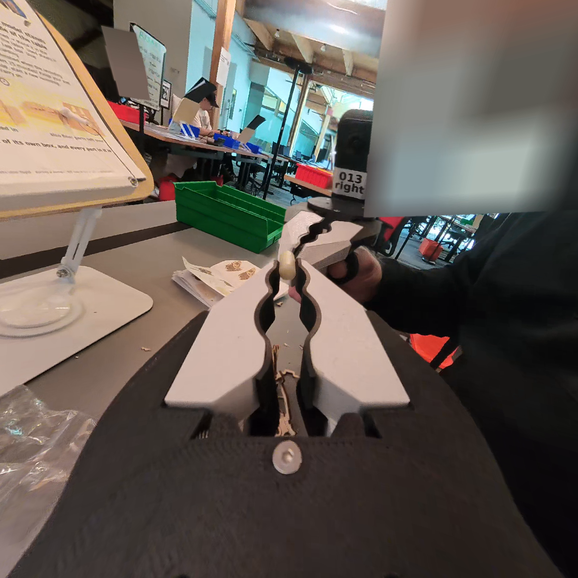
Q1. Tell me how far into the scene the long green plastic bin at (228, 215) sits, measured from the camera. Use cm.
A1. 64.3 cm.

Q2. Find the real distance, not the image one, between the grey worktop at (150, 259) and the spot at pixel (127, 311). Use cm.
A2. 17.2 cm.

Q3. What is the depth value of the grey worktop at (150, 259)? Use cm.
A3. 49.2 cm.

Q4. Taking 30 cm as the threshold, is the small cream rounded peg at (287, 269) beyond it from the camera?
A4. No.

